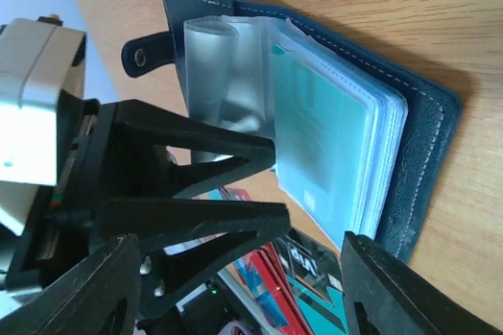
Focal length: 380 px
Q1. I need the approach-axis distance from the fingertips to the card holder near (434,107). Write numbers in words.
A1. three centimetres

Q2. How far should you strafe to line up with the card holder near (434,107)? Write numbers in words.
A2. right: six centimetres

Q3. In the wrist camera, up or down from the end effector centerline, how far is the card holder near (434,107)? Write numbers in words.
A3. up: three centimetres

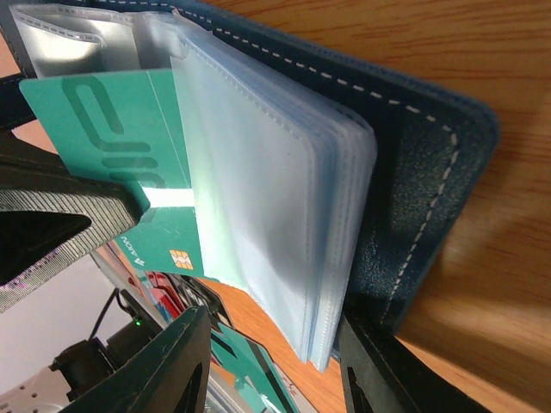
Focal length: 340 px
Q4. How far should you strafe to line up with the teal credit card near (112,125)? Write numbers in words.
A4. left: five centimetres

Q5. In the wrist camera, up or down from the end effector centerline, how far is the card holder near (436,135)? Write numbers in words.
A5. up: six centimetres

